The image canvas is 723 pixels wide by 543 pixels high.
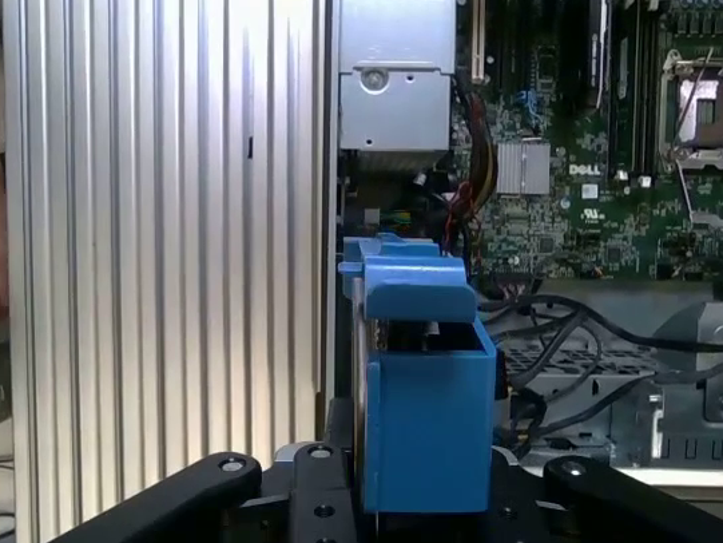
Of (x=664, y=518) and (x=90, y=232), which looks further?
(x=90, y=232)

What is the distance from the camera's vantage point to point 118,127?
45.7 centimetres

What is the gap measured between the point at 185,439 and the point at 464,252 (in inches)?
11.65

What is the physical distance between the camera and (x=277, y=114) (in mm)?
462

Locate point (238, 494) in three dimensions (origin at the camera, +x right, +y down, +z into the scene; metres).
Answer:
(-0.023, 0.042, 0.099)

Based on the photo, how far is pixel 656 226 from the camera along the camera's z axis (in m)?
0.45

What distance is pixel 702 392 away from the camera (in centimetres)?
38.2

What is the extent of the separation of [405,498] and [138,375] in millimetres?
430

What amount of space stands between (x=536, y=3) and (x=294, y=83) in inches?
8.38

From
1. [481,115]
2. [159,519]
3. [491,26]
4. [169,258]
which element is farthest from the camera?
[169,258]

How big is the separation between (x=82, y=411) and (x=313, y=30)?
0.40 m

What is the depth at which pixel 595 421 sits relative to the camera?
0.38 meters

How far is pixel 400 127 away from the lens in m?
0.30

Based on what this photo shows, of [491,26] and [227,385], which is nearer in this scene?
[491,26]

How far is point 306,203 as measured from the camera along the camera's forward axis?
0.47m

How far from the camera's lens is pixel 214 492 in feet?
0.31

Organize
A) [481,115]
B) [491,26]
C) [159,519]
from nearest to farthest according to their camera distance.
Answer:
[159,519] → [481,115] → [491,26]

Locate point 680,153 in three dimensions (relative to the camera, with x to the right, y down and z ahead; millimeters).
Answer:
(267, -99, 444)

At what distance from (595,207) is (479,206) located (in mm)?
126

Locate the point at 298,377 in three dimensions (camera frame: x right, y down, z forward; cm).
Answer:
(-5.6, 9.5, 47.4)

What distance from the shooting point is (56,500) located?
18.61 inches

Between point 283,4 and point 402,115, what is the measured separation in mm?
234

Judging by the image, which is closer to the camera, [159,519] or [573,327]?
[159,519]
